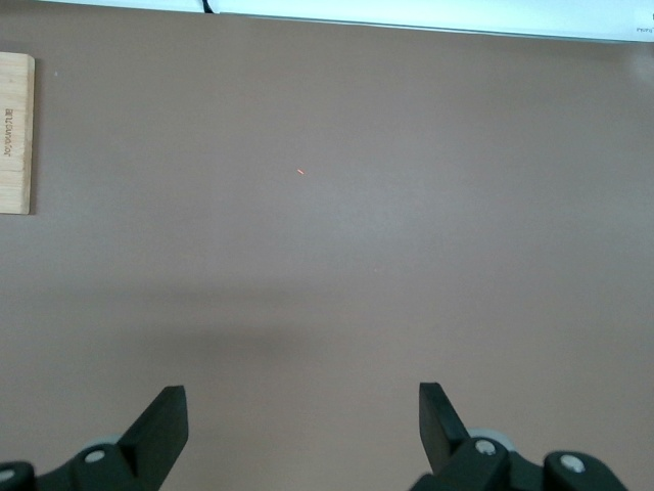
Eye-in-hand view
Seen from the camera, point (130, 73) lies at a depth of 60.8 centimetres.
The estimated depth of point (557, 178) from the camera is 64.3 centimetres.
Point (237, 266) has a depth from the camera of 62.0 centimetres.
